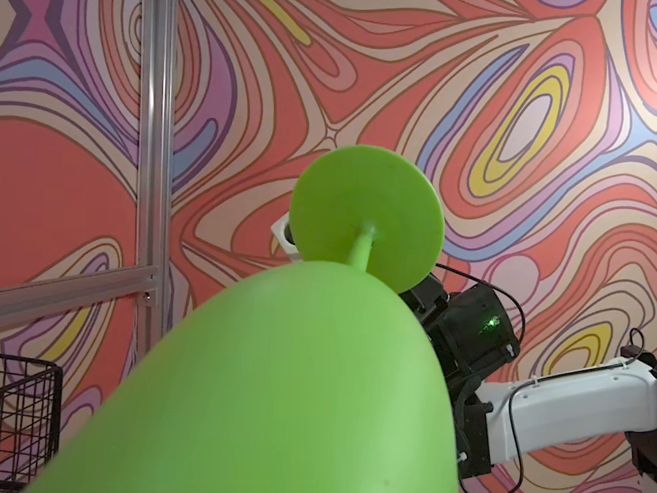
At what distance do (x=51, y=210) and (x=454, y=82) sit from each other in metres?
0.559

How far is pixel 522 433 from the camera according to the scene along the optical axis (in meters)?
0.360

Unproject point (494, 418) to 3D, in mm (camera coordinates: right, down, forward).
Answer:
(147, 144, 358)

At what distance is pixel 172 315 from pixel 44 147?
11.60 inches

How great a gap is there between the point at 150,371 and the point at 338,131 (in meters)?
0.672

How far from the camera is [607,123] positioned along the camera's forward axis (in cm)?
64.7

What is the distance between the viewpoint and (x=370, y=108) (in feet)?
2.342

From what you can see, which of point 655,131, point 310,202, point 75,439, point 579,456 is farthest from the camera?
point 579,456

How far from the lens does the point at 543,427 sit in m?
0.359

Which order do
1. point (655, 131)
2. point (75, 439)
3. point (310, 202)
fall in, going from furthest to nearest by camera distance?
point (655, 131) > point (310, 202) > point (75, 439)

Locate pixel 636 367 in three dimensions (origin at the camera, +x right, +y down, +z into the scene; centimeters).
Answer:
(30.4, 11.2, 36.9)

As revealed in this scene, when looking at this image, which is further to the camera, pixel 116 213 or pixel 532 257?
pixel 116 213

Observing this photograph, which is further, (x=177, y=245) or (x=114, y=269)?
(x=177, y=245)

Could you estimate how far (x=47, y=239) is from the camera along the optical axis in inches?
24.47

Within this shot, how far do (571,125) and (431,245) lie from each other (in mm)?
632

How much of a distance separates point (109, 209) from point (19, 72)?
0.609 feet

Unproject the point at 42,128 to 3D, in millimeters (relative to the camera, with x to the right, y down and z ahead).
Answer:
(-311, -122, 609)

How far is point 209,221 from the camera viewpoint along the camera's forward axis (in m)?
0.784

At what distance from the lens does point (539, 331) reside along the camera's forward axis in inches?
26.95

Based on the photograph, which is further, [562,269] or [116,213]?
[116,213]

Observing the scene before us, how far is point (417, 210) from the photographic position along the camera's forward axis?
0.547ft

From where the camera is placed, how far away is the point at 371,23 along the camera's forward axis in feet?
2.316

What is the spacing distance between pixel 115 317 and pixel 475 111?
0.618 m
